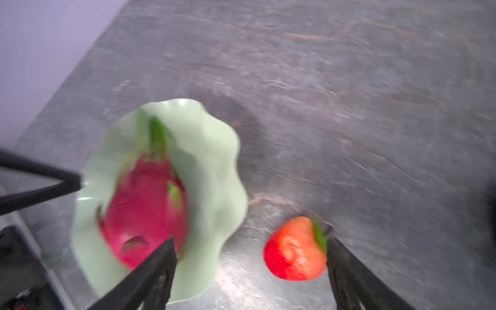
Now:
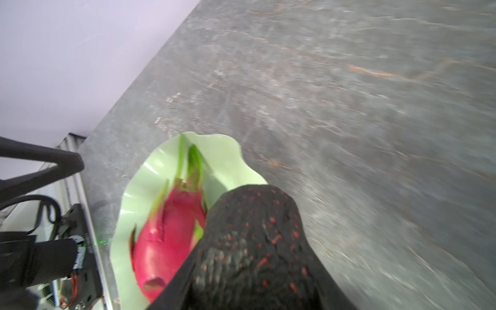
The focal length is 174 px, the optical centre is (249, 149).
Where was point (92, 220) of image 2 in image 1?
[35, 238]
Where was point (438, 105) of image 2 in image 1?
[350, 53]
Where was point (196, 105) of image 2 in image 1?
[149, 88]
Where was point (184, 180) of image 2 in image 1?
[149, 151]
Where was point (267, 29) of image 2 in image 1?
[211, 10]
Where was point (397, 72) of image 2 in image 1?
[320, 34]
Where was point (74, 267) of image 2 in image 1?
[18, 296]
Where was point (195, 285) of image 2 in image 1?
on the gripper
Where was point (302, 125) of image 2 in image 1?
[255, 87]
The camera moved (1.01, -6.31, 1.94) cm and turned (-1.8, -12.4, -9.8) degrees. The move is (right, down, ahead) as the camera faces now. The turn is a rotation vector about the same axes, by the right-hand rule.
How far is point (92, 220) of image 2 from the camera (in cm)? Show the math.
In image 1: (35, 238)
Lens distortion: small, but non-square pixels can throw off triangulation
Depth by eye ≈ 36.2 cm
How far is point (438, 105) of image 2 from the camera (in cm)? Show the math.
In image 1: (350, 53)
Lens distortion: small, but non-square pixels can throw off triangulation
Depth by eye ≈ 19.7 cm
